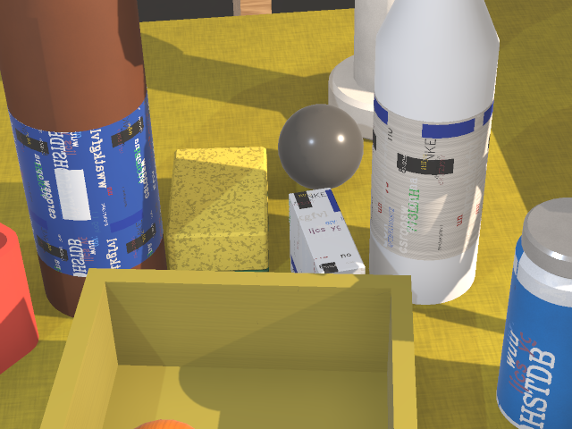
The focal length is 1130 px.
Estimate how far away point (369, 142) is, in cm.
94.0
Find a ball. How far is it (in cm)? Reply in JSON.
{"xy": [320, 147], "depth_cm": 84.4}
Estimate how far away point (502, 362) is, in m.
0.677
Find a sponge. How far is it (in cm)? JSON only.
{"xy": [219, 210], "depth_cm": 80.3}
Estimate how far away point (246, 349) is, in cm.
72.1
